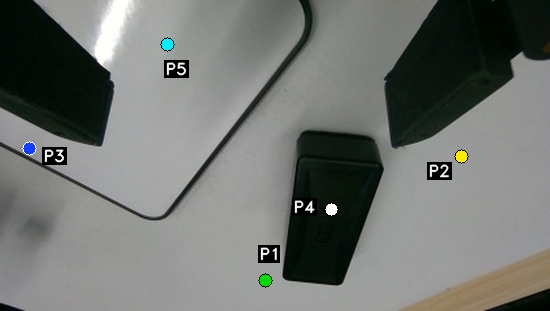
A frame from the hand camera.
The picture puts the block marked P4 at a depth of 178 millimetres.
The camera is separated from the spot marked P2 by 181 millimetres.
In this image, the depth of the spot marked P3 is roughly 203 millimetres.
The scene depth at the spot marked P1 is 280 millimetres.
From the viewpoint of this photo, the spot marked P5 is 152 millimetres away.
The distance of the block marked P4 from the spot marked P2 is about 91 millimetres.
